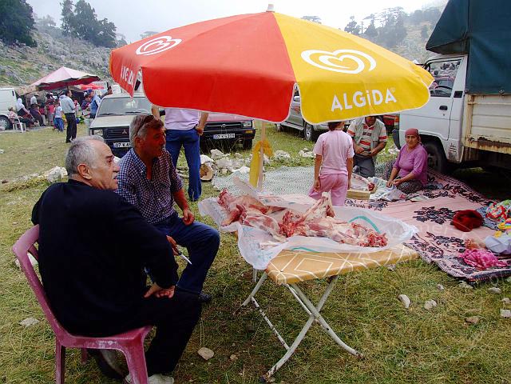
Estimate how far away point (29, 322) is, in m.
3.23
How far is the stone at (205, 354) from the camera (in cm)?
282.6
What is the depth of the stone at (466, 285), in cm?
362.3
